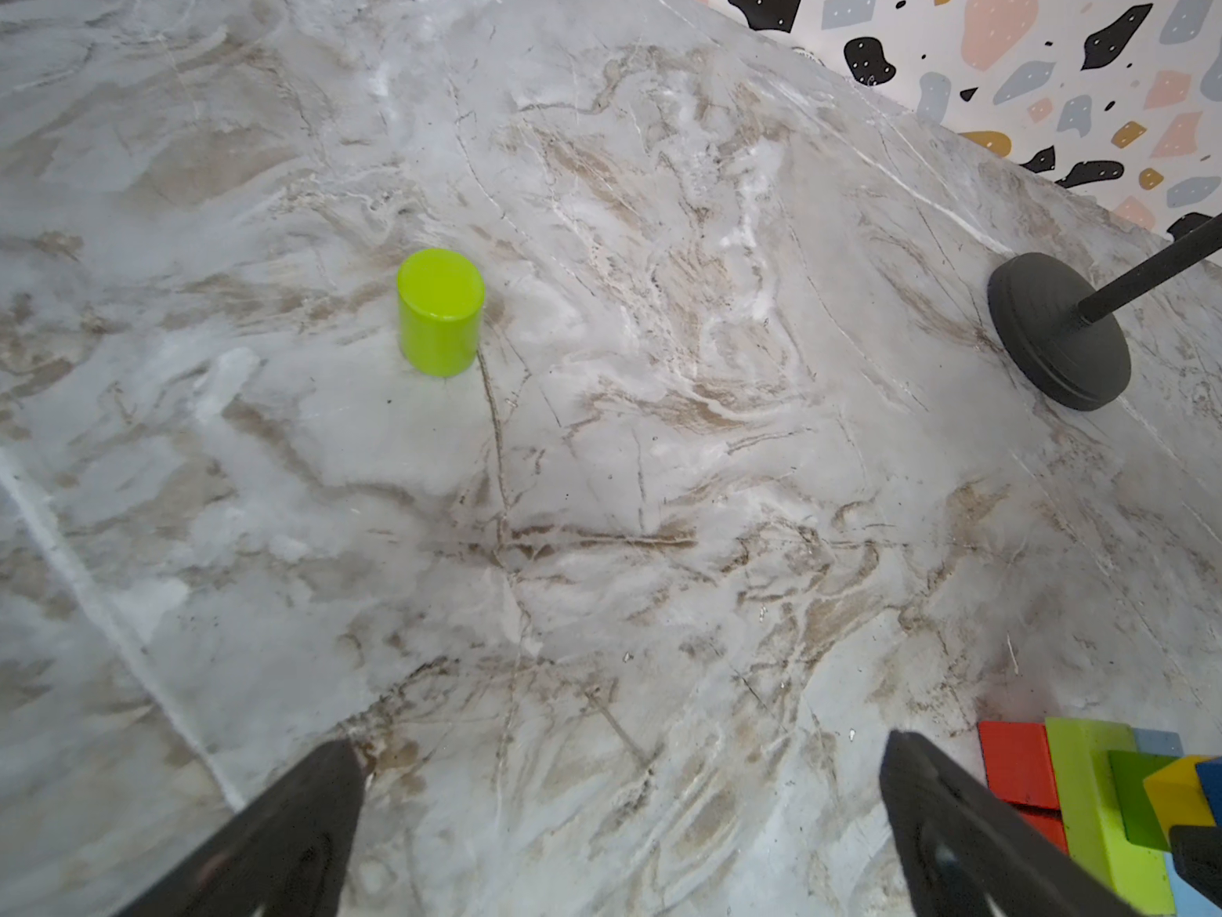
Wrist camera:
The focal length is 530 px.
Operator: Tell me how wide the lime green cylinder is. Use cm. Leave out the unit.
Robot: 2.8
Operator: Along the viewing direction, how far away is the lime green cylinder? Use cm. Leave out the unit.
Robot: 18.5
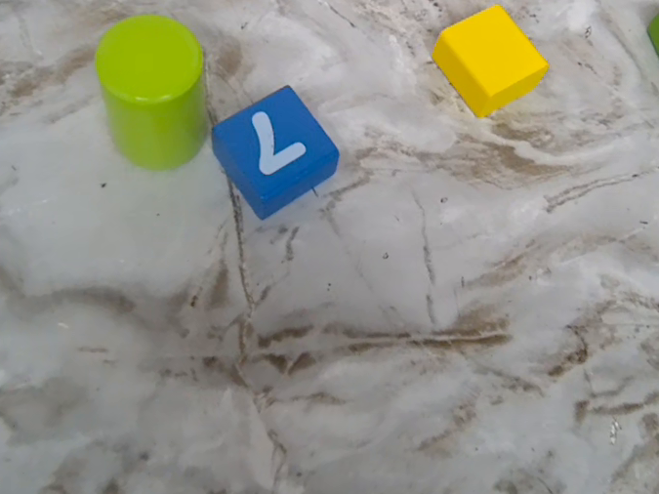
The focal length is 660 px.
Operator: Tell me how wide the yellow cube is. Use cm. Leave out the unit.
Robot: 3.2
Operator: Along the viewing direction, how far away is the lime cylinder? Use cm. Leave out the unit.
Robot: 18.4
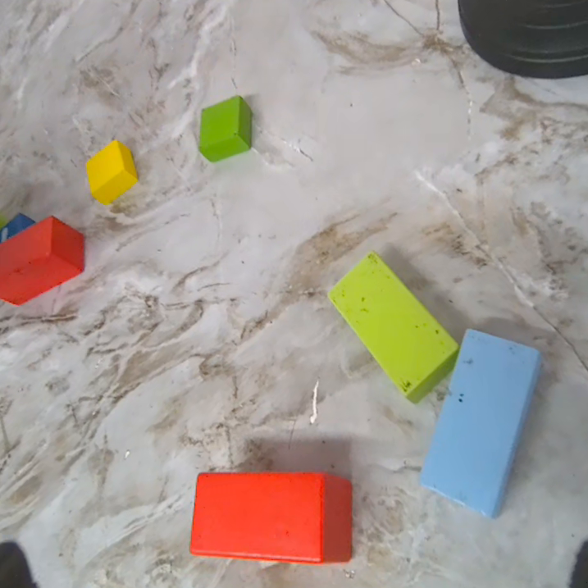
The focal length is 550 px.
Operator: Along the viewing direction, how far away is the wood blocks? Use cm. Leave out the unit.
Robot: 21.4
